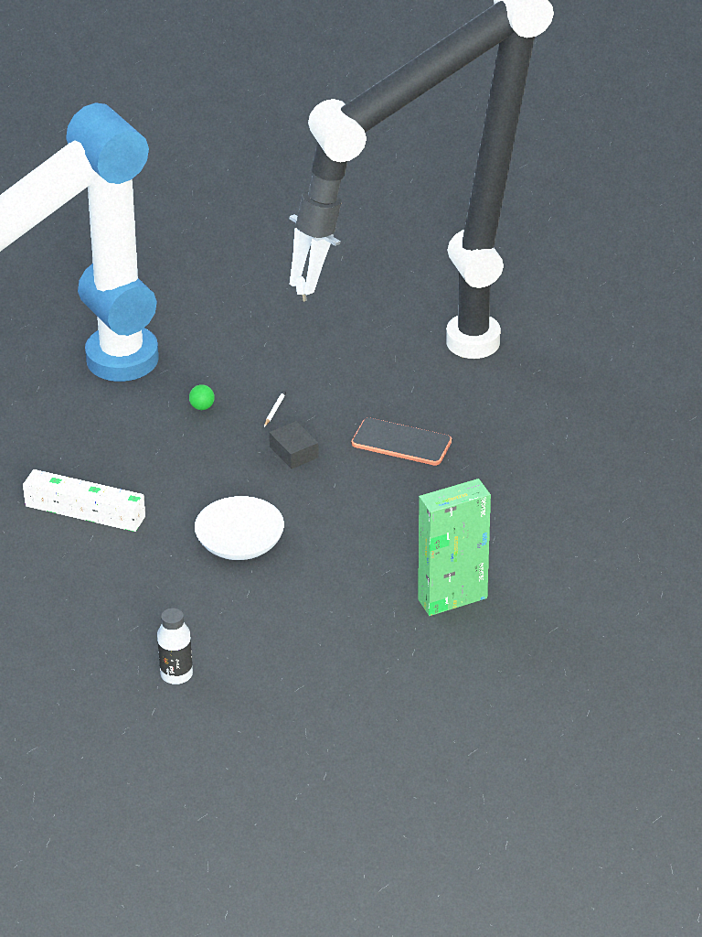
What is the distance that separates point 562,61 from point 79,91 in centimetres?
90.8

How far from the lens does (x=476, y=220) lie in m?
3.913

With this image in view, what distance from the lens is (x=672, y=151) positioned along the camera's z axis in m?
4.518

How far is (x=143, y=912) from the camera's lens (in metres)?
3.190

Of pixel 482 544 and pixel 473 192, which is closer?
pixel 482 544

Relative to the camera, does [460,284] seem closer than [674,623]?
No

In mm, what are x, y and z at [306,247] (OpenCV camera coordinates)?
(-68, -338, 3872)

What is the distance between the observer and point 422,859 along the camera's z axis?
325.2 cm

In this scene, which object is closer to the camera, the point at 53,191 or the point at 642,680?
the point at 642,680

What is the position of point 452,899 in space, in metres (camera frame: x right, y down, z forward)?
(0.129, 0.545, 3.202)

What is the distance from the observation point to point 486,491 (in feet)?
11.500

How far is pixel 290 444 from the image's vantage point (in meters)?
3.853

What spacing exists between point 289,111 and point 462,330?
30.83 inches

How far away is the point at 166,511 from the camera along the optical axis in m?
3.780

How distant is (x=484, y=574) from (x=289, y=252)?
91.8cm

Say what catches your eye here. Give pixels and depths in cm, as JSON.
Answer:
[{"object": "phone", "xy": [401, 441], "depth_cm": 388.8}, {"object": "bowl", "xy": [239, 527], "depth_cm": 374.5}]

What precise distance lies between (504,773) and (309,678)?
0.319 meters

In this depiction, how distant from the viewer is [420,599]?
3.619 metres
